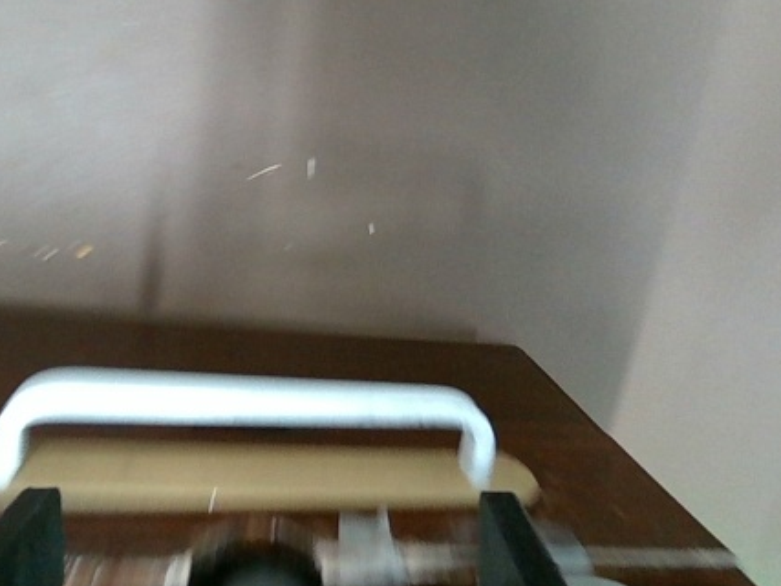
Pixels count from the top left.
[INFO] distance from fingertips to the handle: 8.4 cm
